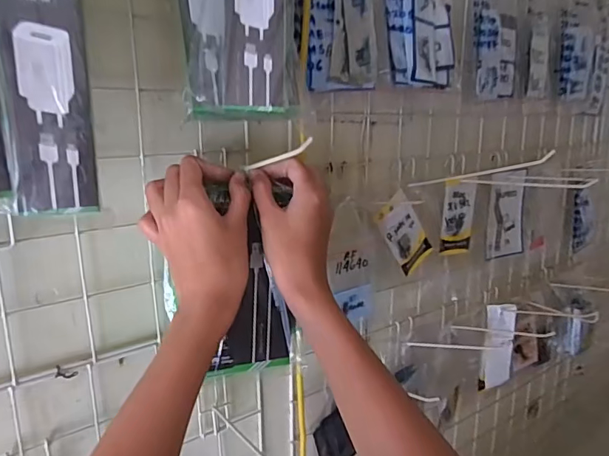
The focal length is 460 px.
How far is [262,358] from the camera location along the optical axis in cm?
40.3

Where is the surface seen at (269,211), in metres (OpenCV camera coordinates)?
(-0.027, -0.013, 0.356)

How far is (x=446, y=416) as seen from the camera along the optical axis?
0.747m

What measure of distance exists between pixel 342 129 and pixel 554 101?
43.2cm

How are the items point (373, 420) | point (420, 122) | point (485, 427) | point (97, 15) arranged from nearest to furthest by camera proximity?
point (373, 420) → point (97, 15) → point (420, 122) → point (485, 427)

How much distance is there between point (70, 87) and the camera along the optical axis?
0.876ft

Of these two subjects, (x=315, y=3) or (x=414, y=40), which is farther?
(x=414, y=40)

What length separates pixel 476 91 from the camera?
63.9 cm

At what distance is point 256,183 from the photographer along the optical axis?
37.4 cm

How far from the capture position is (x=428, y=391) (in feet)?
2.309

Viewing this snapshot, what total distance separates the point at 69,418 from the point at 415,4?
547 millimetres

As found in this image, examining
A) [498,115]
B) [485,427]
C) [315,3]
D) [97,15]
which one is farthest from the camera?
[485,427]

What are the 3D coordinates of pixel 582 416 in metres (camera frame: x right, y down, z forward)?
(0.793, 0.538, 1.323)

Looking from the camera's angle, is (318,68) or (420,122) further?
(420,122)

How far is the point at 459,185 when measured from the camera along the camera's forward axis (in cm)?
65.5

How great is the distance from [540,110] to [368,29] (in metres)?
0.408

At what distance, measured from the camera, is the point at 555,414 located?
103.7 centimetres

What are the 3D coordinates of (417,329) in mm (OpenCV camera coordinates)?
(165, 149, 679)

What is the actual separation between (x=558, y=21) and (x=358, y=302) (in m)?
0.546

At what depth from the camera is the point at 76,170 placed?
27.3 cm

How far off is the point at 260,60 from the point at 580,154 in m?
0.785

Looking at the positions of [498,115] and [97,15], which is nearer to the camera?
[97,15]

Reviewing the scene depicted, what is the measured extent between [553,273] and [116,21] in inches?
33.69
